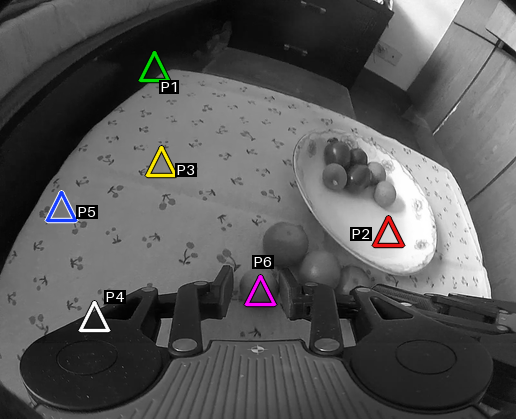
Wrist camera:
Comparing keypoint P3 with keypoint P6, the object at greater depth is keypoint P3.
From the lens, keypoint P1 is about 34 cm away.
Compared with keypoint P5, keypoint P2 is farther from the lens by 8 cm.
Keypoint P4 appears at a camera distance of 6 cm.
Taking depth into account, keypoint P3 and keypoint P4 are 17 cm apart.
